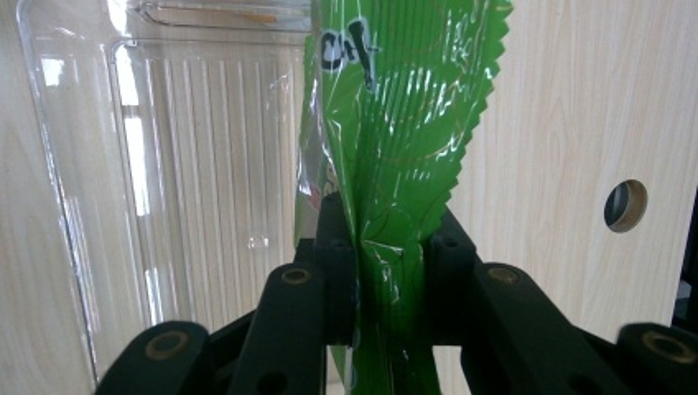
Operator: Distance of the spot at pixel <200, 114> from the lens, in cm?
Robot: 22cm
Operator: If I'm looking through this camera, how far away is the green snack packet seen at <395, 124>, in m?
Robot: 0.07m
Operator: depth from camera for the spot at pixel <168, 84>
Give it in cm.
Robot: 21cm
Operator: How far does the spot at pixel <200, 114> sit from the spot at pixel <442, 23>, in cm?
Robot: 19cm
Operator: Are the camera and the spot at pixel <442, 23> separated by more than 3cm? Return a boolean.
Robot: true
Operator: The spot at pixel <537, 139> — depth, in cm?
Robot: 28cm
